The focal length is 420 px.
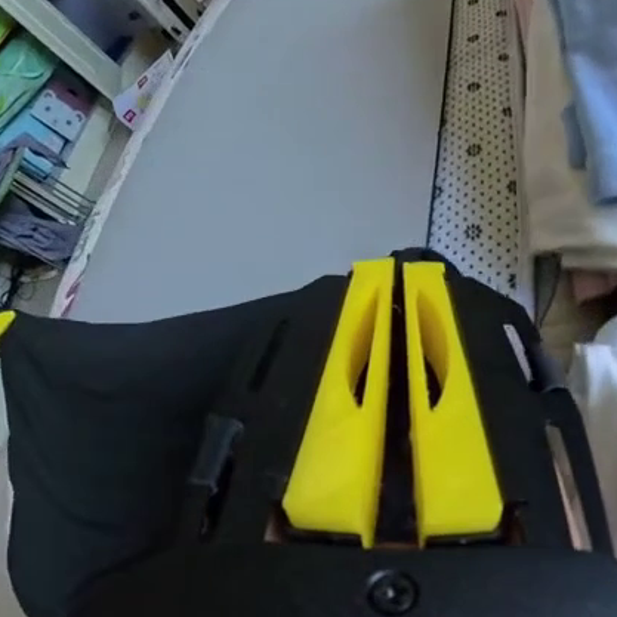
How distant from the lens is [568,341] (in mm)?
314

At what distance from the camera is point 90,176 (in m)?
3.52

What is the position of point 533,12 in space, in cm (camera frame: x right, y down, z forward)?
(24.1, -33.9, 35.0)

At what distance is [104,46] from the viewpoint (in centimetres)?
361.9

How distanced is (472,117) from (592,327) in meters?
0.30

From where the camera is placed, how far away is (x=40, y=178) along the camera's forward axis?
9.821 ft

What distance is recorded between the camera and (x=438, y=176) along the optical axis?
0.45m

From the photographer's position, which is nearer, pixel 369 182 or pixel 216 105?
pixel 369 182

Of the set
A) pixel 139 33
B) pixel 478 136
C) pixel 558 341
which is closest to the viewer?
pixel 558 341

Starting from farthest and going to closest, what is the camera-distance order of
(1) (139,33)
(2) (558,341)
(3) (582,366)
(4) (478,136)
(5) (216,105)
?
(1) (139,33), (5) (216,105), (4) (478,136), (2) (558,341), (3) (582,366)

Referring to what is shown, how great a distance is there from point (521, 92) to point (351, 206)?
262mm

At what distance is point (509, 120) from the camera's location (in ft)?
1.38

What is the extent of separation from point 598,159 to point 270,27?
3.003ft

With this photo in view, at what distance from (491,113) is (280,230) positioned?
1.052 ft

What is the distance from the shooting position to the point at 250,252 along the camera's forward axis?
0.59 meters

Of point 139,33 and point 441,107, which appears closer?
point 441,107

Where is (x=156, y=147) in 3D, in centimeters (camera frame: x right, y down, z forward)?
(-38.8, -38.2, 96.2)

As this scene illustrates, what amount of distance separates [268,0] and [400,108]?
78.4cm

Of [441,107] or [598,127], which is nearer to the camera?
[598,127]

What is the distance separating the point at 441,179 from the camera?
17.65 inches

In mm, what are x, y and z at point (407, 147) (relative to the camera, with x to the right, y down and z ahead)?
(121, -206, 494)

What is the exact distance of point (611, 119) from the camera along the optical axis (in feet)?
0.77

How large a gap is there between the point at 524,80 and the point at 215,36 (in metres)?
1.01
